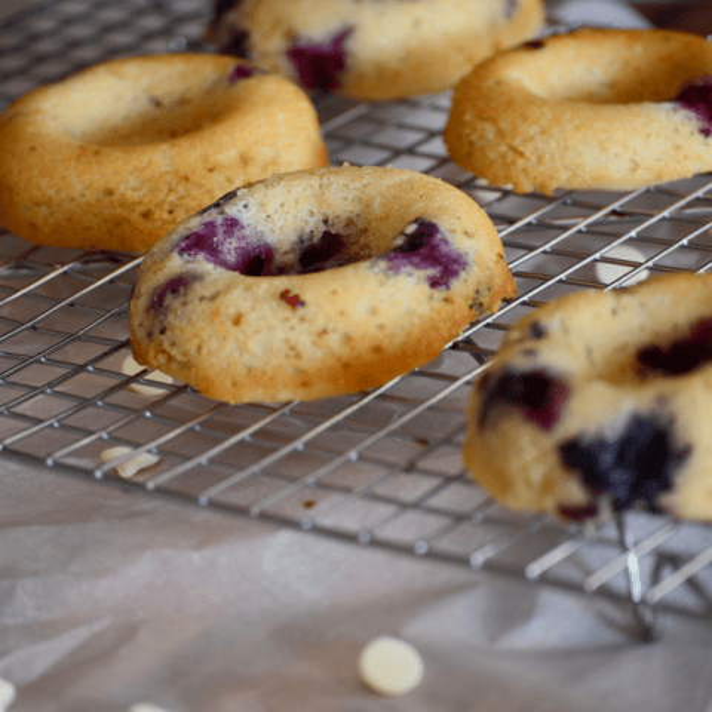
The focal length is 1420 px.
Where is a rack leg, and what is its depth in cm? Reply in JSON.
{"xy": [635, 585], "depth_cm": 22.6}
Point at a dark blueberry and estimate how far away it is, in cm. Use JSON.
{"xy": [628, 462], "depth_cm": 22.0}
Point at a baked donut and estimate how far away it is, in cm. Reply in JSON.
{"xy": [315, 285], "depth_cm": 25.6}
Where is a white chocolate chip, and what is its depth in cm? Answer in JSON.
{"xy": [390, 666], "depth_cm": 23.5}
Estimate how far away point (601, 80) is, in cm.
33.8
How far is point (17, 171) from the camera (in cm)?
31.4
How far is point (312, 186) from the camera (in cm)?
28.4
